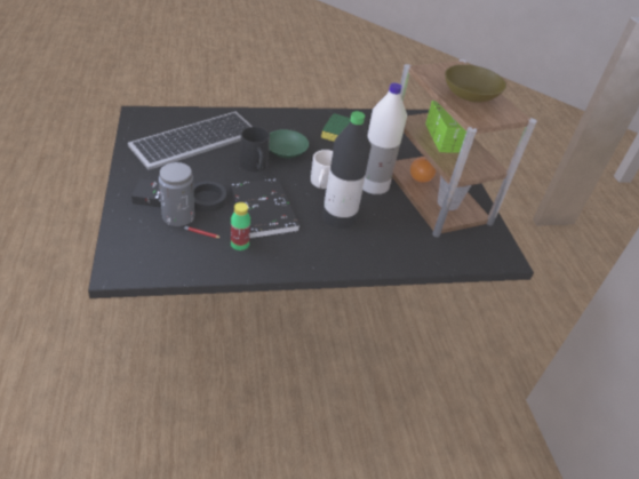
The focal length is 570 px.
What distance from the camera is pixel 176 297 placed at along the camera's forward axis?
210.0 cm

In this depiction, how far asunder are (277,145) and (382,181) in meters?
0.348

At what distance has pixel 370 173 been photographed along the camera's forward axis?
1548mm

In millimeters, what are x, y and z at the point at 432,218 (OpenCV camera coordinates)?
(297, -55, 1517)

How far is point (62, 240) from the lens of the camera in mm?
2235

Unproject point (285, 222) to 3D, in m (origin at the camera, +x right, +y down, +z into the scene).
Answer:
(-0.086, -0.044, 1.437)

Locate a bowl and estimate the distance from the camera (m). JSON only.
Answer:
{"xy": [287, 143], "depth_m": 1.710}

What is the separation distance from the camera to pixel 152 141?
1621 mm

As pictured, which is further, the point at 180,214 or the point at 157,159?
the point at 157,159

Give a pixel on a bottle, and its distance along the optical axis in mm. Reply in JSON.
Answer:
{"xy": [384, 140], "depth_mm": 1467}

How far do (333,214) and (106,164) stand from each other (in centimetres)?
156.5

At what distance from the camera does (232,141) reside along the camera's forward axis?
1.680 m

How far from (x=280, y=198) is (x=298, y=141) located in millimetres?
279

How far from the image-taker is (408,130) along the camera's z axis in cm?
152.9

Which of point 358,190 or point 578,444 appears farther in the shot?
point 578,444

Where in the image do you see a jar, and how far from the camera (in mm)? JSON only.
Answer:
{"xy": [176, 193], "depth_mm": 1330}

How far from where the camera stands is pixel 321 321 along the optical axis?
2.100 meters

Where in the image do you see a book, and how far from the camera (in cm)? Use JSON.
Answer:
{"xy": [265, 207], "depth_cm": 146.9}

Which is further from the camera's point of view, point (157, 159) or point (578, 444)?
point (578, 444)

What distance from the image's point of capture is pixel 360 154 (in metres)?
1.315

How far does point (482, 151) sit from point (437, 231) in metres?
0.243
